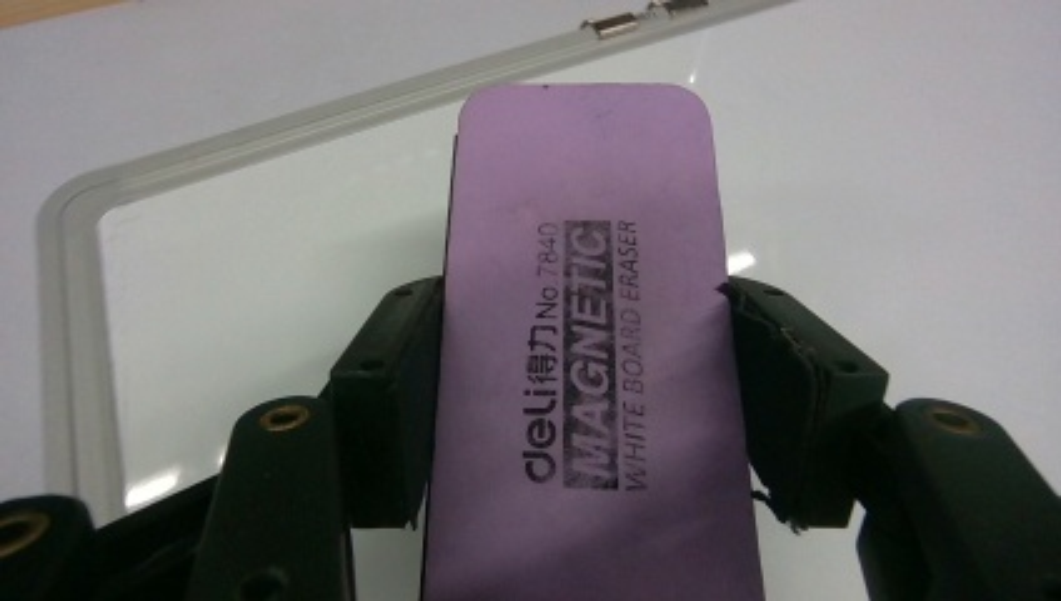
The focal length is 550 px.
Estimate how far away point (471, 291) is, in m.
0.088
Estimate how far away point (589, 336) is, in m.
0.085
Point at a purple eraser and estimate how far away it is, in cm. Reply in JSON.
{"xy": [591, 504], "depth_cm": 7.6}
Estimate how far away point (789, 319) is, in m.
0.077
